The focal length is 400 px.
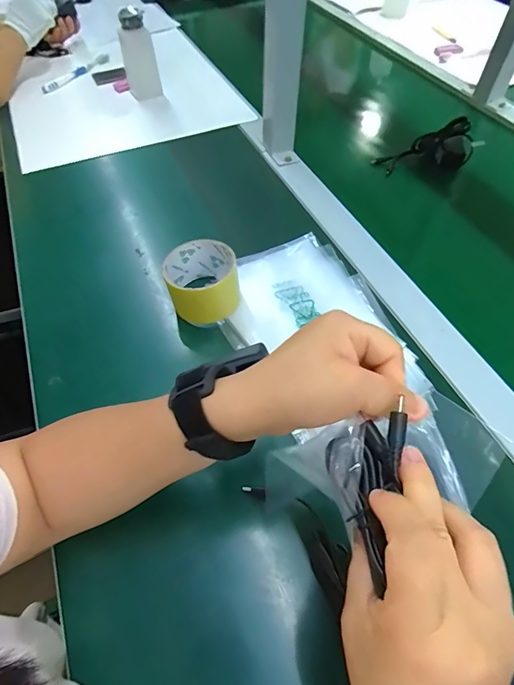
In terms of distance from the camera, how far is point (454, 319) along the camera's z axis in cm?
119.8

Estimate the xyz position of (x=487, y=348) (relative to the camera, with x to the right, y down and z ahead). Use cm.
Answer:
(68.9, 2.1, 120.9)

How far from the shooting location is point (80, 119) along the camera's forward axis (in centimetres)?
87.3

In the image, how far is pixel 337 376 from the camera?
0.203 metres

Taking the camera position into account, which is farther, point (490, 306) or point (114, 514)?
point (490, 306)

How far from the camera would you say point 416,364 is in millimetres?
419

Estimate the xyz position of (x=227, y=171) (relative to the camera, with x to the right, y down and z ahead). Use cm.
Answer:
(-6.0, -33.5, 77.8)

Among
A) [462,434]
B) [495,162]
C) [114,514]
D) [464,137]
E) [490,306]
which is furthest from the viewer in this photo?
[490,306]

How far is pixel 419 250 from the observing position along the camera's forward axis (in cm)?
110.9

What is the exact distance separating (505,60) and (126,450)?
0.896 meters

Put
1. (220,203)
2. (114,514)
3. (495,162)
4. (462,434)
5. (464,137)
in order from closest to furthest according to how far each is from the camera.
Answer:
(114,514) → (462,434) → (464,137) → (220,203) → (495,162)

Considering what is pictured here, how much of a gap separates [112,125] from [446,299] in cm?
100.6

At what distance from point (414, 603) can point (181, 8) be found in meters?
1.575

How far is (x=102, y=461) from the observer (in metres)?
0.279

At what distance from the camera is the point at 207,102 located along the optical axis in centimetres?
117.0

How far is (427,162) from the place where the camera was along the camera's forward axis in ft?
2.207

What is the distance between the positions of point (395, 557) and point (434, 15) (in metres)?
1.295

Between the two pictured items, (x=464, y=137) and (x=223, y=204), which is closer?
(x=464, y=137)

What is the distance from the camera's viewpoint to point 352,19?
1.078m

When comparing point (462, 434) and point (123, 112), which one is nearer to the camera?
point (462, 434)

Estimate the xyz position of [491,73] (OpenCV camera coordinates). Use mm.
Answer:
(425, -489, 735)

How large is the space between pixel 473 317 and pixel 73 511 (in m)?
1.194

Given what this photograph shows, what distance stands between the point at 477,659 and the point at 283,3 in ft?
2.189
